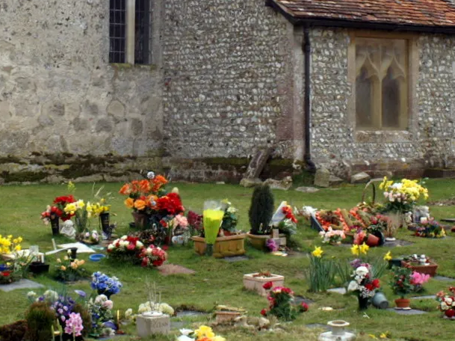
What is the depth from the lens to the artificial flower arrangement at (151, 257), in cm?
1272.7
